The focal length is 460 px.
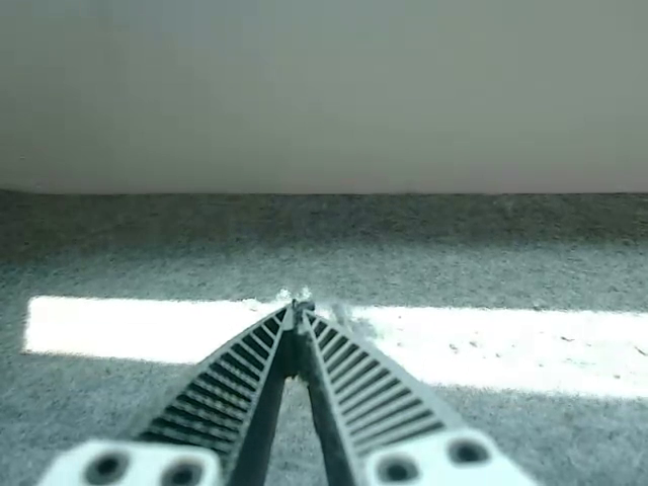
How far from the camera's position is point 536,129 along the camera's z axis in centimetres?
42.8

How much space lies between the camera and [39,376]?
0.943 ft

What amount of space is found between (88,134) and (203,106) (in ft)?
0.428

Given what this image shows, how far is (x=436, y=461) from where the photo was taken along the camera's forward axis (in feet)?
0.232

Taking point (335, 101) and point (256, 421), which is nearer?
point (256, 421)

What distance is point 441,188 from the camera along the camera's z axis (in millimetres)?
471

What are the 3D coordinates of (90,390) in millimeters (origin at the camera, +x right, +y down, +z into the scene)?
(-141, 89, 276)

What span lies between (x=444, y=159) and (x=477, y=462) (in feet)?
1.343

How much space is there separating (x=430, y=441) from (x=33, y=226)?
48.8cm

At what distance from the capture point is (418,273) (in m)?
0.360

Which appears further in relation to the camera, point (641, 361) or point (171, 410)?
point (641, 361)

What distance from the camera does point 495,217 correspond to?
428 millimetres

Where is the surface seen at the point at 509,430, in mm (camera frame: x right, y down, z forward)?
(98, 99, 241)

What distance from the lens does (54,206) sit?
48.7 cm

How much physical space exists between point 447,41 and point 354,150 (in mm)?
127

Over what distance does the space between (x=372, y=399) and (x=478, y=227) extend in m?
0.351

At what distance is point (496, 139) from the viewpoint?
437mm

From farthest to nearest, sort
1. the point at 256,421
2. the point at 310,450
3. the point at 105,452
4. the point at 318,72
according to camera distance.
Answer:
1. the point at 318,72
2. the point at 310,450
3. the point at 256,421
4. the point at 105,452

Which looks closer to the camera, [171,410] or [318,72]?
[171,410]

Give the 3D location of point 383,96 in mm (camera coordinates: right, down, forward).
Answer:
(55, -136, 425)

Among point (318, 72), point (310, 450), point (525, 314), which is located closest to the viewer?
point (310, 450)

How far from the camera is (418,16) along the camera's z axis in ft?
1.264

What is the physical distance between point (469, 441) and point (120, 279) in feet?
1.146
